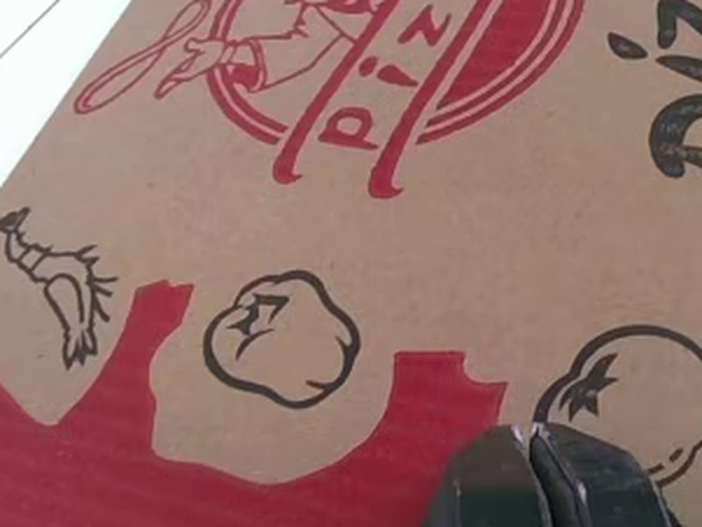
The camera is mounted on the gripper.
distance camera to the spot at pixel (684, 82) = 13.2 centimetres
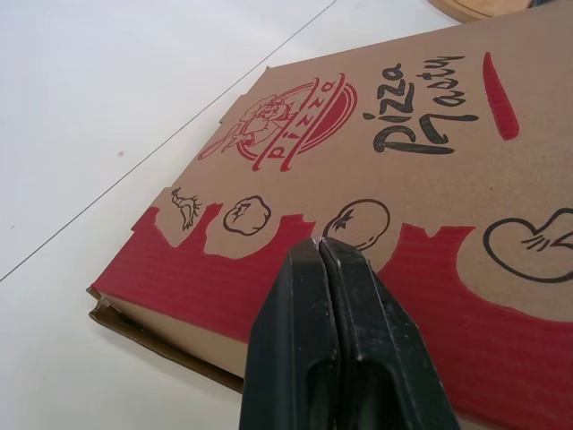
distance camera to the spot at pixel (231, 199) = 15.5 centimetres
